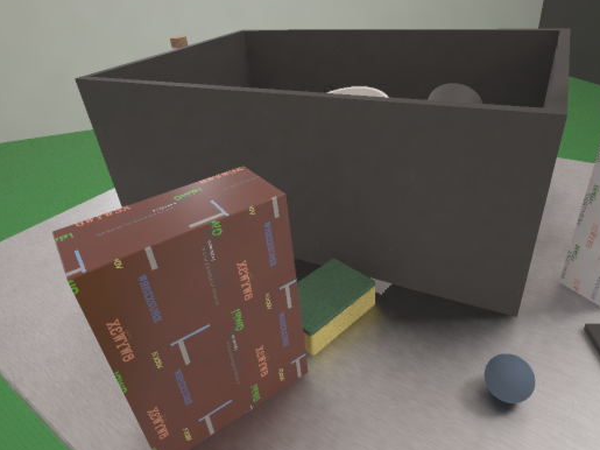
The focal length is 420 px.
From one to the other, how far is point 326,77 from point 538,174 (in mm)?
552

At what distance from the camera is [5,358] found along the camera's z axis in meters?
0.46

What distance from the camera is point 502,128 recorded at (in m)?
0.35

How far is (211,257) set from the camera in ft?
0.94

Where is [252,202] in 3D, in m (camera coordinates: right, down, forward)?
(-0.033, -0.016, 0.294)

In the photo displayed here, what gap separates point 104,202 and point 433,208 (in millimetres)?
581

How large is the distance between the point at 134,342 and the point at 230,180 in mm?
132

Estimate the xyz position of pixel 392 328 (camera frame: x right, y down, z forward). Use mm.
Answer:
(98, 109, 443)

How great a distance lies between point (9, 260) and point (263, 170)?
0.41m

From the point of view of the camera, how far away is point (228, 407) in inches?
14.25

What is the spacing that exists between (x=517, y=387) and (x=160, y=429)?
284 mm

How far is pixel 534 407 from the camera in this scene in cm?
35.5

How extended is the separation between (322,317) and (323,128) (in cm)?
19.3

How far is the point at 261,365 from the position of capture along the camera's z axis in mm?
364

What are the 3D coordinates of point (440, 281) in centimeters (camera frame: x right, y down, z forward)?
(15.7, 6.3, 46.3)

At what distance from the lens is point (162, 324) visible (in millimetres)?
288

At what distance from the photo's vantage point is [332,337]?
0.43 m

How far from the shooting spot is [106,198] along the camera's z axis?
758 mm
